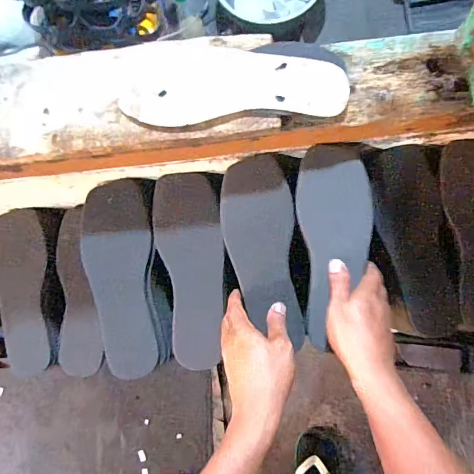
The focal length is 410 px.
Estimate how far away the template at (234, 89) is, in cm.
47.0
